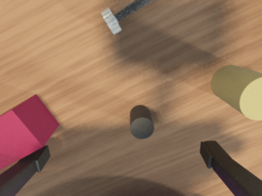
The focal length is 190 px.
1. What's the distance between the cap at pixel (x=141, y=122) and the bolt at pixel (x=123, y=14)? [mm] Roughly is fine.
64 millimetres
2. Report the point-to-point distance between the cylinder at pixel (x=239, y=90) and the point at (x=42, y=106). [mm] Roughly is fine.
123 millimetres
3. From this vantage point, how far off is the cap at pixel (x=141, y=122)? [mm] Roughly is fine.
117 millimetres
